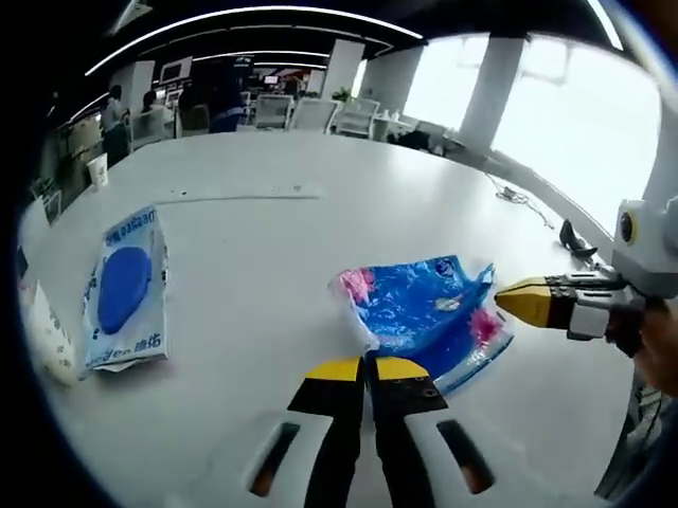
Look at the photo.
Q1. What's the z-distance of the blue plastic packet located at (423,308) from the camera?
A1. Approximately 156 mm

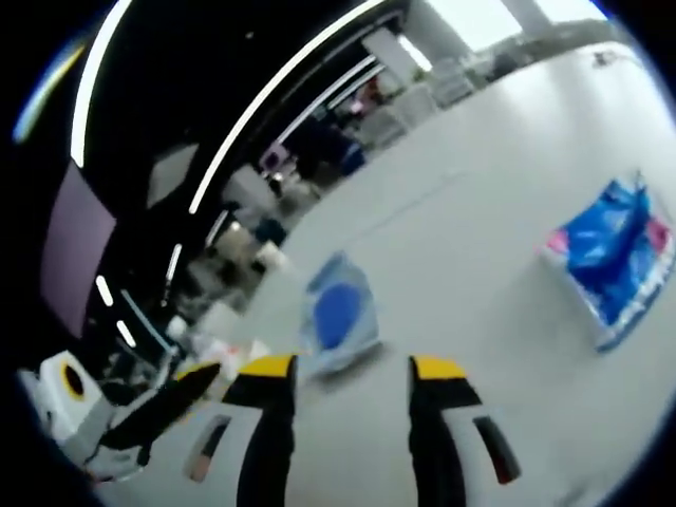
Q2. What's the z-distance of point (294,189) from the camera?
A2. Approximately 2759 mm

